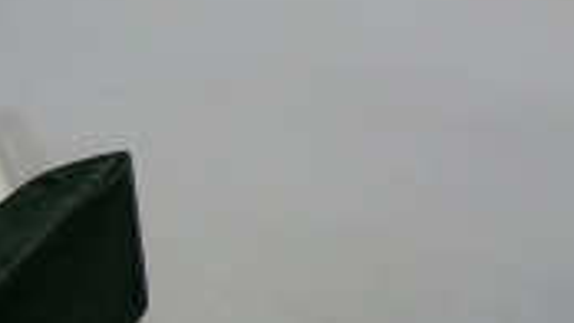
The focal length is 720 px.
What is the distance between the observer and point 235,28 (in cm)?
43.2

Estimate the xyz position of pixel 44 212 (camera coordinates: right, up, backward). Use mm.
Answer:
(-25, -5, -82)

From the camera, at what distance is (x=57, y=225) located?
3.14 inches

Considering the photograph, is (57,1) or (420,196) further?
(57,1)

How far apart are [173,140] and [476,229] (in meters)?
0.156

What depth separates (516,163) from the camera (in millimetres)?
279

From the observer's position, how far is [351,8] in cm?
42.0

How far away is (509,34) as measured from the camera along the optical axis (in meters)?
0.360

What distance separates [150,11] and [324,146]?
210 mm

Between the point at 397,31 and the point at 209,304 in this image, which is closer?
the point at 209,304

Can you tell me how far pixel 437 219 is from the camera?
0.264 metres

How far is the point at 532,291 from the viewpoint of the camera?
0.227 meters

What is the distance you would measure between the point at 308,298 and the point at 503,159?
9.8 cm

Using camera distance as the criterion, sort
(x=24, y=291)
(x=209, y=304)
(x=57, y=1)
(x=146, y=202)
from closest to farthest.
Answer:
(x=24, y=291) → (x=209, y=304) → (x=146, y=202) → (x=57, y=1)

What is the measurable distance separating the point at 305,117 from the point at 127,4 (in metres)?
0.209

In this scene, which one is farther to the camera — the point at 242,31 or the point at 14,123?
the point at 242,31

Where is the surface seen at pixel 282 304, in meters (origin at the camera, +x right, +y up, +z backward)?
(-0.001, -0.049, -0.250)

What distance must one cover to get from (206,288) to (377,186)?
3.03 inches

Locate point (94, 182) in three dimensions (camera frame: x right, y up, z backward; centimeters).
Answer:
(-2.2, -0.2, -8.8)

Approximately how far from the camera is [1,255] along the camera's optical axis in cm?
7.4

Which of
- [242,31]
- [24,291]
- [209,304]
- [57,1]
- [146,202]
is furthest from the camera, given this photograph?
[57,1]

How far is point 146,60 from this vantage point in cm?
42.2
